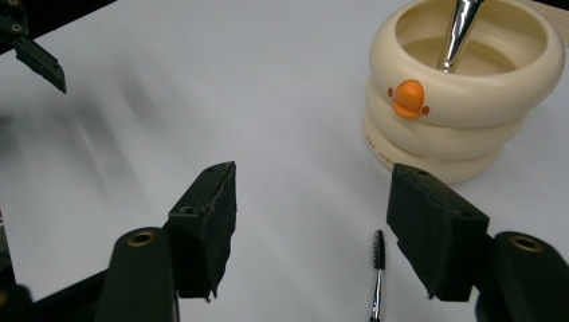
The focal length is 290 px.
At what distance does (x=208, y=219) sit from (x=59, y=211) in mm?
272

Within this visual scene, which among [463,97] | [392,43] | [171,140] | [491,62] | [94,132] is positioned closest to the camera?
[463,97]

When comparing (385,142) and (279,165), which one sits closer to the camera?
(385,142)

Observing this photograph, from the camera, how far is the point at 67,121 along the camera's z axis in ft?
1.10

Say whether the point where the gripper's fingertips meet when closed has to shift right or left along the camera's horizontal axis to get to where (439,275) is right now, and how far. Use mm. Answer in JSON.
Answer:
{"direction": "right", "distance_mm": 29}

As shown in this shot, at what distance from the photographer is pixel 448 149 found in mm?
176

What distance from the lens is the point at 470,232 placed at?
6.7 cm

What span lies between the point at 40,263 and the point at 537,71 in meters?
0.36

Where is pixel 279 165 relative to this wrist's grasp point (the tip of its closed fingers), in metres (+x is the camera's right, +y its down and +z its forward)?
(-0.012, -0.002, 0.140)

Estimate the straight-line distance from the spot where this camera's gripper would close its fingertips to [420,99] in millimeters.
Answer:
87

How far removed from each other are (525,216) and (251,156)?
0.682 ft

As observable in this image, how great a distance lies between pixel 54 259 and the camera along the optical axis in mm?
238

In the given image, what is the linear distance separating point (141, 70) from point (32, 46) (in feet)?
0.50

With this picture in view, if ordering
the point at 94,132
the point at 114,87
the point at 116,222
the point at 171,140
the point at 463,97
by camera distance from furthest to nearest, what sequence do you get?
the point at 114,87, the point at 94,132, the point at 171,140, the point at 116,222, the point at 463,97

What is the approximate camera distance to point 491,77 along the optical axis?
0.14 metres

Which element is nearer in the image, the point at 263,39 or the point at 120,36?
the point at 263,39

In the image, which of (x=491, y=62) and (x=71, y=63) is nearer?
(x=491, y=62)

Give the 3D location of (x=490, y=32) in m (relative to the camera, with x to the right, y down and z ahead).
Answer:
(0.140, -0.087, 0.196)

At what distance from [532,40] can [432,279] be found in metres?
0.18

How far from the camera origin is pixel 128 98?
0.34 meters

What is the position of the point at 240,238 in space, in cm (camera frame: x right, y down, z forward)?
(-3.3, 5.9, 22.1)

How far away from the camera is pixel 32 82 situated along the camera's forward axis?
39.5 cm

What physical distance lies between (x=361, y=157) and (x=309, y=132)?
0.176 ft

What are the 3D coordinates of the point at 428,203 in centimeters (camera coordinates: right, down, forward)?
(3.8, 1.1, 7.6)

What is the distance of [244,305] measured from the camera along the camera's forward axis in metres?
0.19

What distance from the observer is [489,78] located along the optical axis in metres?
0.14

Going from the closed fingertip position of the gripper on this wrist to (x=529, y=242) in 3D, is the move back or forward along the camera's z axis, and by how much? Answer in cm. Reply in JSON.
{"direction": "back", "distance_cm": 4.9}
